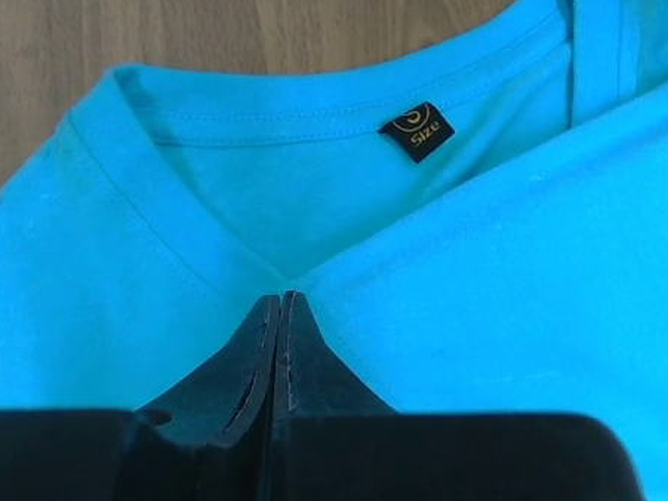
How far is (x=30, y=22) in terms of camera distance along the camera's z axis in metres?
0.176

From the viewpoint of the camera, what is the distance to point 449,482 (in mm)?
32

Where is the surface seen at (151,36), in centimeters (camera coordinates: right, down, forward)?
(-5.9, -6.9, 18.3)

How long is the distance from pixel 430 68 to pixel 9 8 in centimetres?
13.7

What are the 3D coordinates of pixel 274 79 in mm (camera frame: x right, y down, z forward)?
(-19, -55, 185)

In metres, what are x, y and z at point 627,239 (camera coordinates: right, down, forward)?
(0.092, -0.004, 0.187)

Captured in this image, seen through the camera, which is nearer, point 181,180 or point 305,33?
point 181,180

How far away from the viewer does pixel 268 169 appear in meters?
0.179

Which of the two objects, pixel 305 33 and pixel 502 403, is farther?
pixel 305 33

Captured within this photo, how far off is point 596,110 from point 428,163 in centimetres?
6.2

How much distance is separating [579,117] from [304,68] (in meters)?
0.093

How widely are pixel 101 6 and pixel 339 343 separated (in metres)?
0.130

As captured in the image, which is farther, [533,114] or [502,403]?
[533,114]

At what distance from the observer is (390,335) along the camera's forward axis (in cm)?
16.9

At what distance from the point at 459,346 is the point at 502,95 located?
0.281 feet

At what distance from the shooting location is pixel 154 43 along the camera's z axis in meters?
0.183

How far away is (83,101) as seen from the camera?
0.540ft

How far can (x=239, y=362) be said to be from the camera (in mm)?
97

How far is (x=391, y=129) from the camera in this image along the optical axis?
0.185m

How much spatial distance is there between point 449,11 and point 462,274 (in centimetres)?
9.6

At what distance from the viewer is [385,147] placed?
0.187 m
